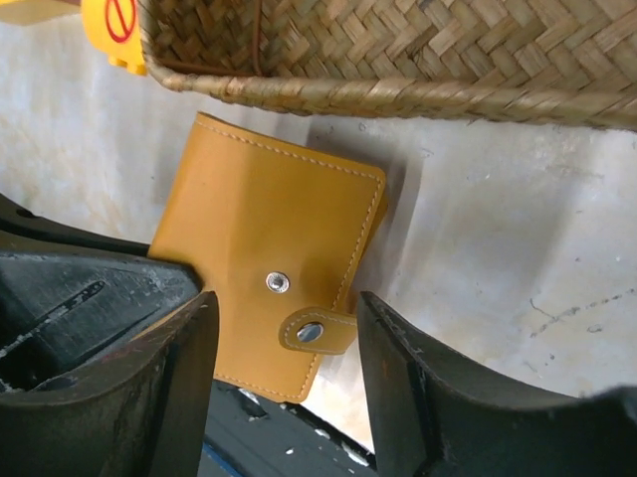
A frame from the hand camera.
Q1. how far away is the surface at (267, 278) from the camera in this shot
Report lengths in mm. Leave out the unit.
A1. 160

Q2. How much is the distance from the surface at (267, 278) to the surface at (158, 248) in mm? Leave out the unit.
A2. 43

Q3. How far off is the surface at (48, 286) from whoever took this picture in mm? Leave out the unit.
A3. 156

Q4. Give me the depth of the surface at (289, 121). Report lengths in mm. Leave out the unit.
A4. 184

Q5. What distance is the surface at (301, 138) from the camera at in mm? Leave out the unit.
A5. 182

